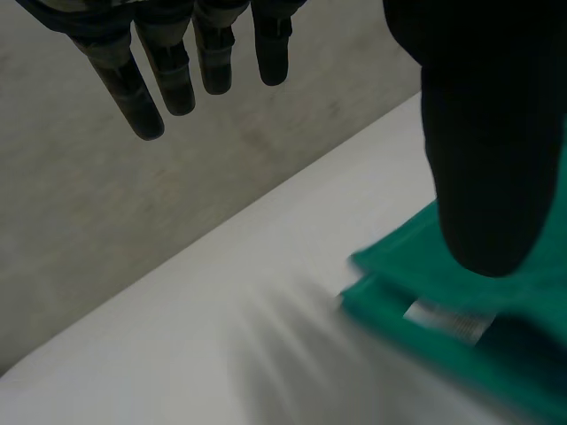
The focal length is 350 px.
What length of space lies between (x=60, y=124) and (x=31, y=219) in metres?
0.209

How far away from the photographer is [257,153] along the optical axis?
85.7cm

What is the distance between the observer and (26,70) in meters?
0.642

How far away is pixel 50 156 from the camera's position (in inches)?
27.49

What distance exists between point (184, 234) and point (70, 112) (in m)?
0.352

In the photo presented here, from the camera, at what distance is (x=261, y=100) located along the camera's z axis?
823mm

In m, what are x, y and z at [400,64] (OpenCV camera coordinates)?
(0.314, -0.411, 0.937)

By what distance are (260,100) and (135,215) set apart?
39.5cm

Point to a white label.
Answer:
(447, 321)

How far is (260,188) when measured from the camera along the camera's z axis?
885 mm

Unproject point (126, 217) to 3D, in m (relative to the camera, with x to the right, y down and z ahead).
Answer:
(-0.360, 0.004, 0.789)

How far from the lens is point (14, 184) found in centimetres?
69.1

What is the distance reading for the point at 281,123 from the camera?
85.8 centimetres

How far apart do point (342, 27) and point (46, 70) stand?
650 mm

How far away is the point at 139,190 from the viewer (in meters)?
0.782
